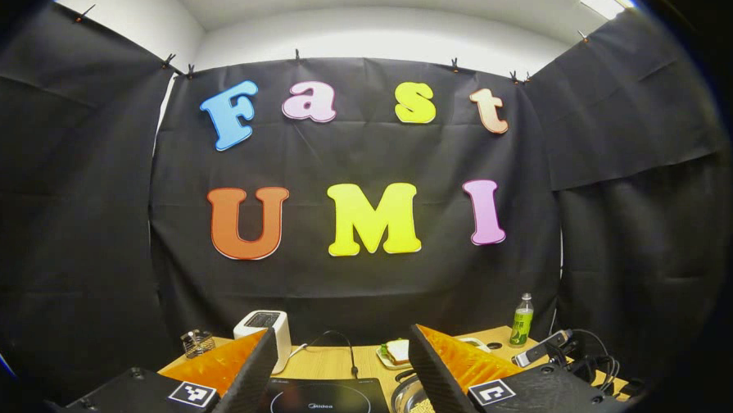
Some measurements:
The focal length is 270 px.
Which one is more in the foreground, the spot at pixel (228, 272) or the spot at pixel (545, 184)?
The spot at pixel (228, 272)
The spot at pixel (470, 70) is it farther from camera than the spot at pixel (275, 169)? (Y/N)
Y
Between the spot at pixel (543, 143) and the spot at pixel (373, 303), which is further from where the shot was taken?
The spot at pixel (543, 143)
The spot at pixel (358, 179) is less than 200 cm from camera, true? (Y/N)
Y
